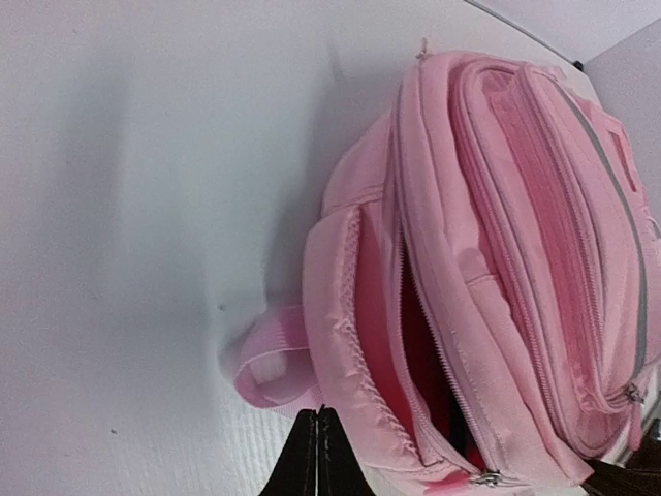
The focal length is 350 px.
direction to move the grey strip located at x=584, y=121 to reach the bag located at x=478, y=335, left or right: left
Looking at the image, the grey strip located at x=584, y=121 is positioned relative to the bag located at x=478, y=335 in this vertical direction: up.
